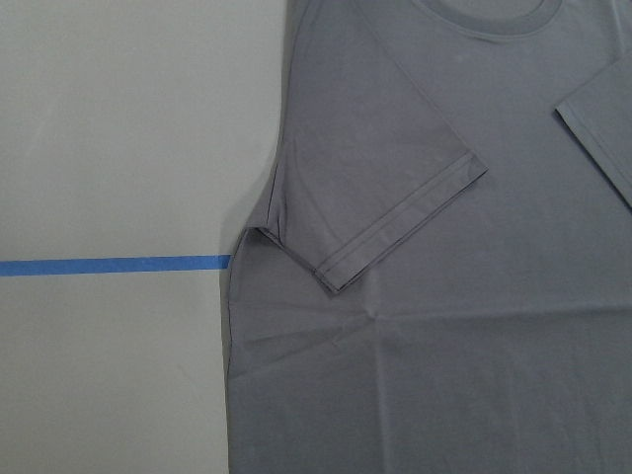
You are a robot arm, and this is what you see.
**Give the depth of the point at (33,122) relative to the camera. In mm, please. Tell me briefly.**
The range from the camera to the point at (33,122) is 323 mm.

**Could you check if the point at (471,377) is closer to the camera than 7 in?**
No

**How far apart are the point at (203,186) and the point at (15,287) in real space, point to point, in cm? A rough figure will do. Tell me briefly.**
The point at (203,186) and the point at (15,287) are 14 cm apart.

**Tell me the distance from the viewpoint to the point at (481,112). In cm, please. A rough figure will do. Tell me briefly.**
The depth of the point at (481,112) is 40 cm.

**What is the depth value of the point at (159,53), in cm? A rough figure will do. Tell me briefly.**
The point at (159,53) appears at a camera distance of 35 cm.

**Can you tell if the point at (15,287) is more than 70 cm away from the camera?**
No

